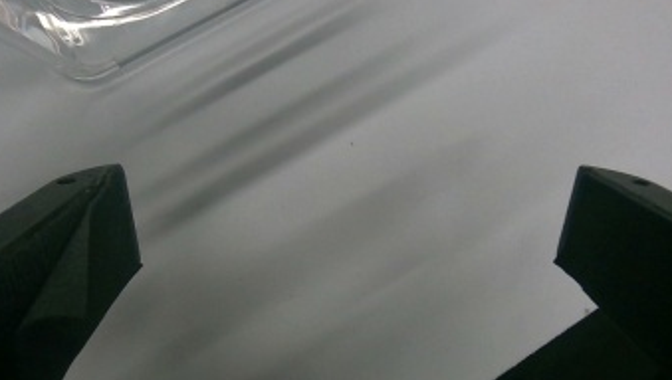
is pixel <649, 329> behind pixel <367, 345> depth-wise
Write 1 for yes and 0 for no. -> 0
distance from camera to pixel <84, 147>, in millimetres? -> The depth is 101 mm.
Looking at this photo, what's the depth of the tray at pixel <108, 14>, in millimetres? -> Depth: 102 mm.
What's the camera's distance to pixel <238, 137>, in millimetres? -> I'd say 108 mm.
Measure how far the tray at pixel <108, 14> and pixel <367, 345> are from each other. Measure in millimetres. -> Just about 106 mm.
